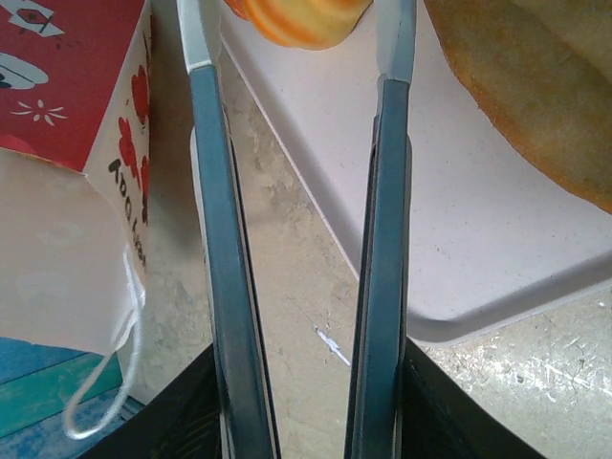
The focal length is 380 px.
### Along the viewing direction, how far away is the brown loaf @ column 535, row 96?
About 0.111 m.

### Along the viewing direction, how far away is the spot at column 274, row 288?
About 0.292 m.

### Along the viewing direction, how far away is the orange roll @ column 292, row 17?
About 0.145 m.

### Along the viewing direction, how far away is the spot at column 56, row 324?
About 0.296 m.

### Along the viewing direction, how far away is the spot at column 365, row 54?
About 0.196 m.

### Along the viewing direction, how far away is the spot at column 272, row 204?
About 0.276 m.

